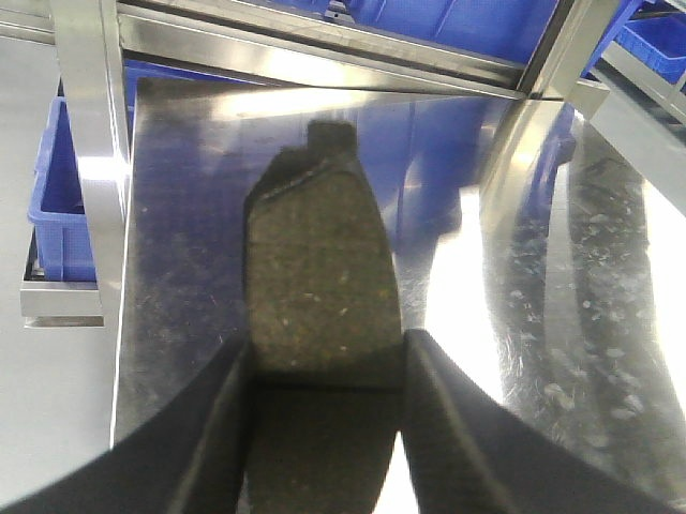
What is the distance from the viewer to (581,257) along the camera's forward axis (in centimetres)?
52.9

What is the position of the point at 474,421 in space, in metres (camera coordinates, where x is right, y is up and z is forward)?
(0.022, -0.028, 0.079)

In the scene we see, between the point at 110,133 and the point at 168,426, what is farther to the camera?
the point at 110,133

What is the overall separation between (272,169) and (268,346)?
3.6 cm

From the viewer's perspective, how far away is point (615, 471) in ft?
1.20

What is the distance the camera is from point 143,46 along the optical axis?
0.60 meters

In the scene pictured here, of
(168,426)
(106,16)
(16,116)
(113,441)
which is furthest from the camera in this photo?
(16,116)

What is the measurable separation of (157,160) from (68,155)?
61.5 centimetres

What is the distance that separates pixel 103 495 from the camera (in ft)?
0.20

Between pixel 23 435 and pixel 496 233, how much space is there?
3.587 ft

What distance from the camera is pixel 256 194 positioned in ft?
0.35

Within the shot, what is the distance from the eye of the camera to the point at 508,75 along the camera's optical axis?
31.86 inches

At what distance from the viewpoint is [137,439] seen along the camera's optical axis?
75mm

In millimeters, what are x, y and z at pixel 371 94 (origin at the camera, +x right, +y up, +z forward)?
(55, 185, 704)

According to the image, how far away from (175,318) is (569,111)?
0.65 m

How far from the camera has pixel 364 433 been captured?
4.49 inches

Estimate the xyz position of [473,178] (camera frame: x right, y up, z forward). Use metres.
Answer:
(0.163, 0.063, 0.602)

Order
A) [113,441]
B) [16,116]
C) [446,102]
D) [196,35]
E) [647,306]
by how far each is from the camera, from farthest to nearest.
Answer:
1. [16,116]
2. [446,102]
3. [196,35]
4. [647,306]
5. [113,441]

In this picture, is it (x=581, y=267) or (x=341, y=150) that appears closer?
(x=341, y=150)

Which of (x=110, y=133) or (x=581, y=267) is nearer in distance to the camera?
(x=581, y=267)

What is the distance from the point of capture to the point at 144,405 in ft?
1.12

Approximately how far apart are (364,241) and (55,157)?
1000 mm
